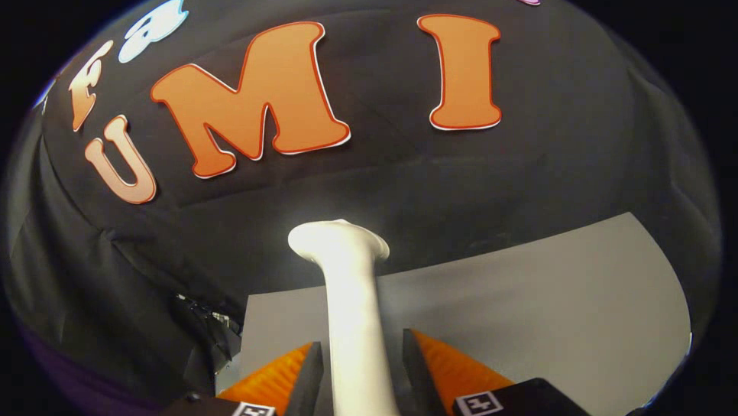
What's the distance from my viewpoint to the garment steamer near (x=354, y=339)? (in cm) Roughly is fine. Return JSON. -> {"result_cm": 12}
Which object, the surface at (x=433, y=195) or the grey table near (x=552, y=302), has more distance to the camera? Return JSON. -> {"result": "surface at (x=433, y=195)"}
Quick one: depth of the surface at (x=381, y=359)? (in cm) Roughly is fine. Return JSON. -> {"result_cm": 11}
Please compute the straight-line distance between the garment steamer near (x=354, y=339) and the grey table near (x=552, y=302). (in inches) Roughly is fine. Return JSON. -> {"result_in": 7}
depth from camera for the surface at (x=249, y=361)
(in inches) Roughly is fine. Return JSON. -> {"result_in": 5}
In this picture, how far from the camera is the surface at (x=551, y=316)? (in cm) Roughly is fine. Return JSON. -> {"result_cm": 14}
